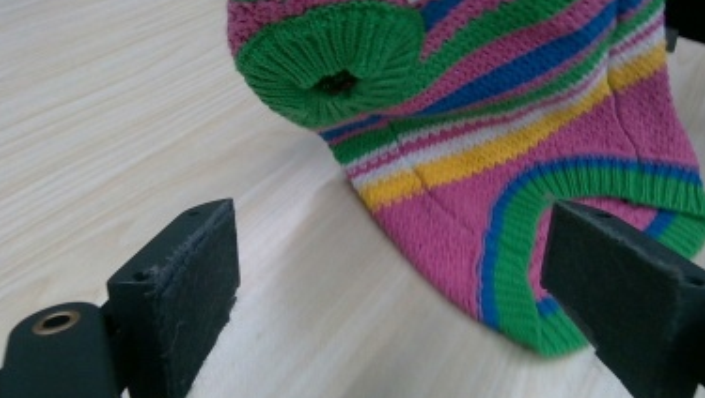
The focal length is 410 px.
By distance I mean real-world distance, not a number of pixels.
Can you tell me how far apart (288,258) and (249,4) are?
0.11 metres

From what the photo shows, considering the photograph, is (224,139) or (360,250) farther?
(224,139)

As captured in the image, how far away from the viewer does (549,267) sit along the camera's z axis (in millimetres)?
84

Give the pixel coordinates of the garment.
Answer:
(521, 92)

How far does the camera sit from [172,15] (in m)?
0.33

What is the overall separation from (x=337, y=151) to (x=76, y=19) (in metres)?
0.27

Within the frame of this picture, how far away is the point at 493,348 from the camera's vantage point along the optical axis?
0.541 ft

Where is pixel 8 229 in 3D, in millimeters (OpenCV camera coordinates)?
(-160, 14, 189)

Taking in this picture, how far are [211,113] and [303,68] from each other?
0.14 meters

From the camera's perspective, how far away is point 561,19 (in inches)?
6.40

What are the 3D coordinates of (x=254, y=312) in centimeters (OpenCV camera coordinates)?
(-4.1, 4.7, 17.0)

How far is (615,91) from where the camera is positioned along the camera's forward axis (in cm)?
19.2

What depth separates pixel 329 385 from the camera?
0.15 m

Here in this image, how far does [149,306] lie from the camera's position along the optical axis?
0.204 feet

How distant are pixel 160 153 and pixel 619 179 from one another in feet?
0.79

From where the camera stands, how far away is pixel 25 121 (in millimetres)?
239

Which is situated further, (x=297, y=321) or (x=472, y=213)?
(x=472, y=213)

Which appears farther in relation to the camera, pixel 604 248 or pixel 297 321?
pixel 297 321
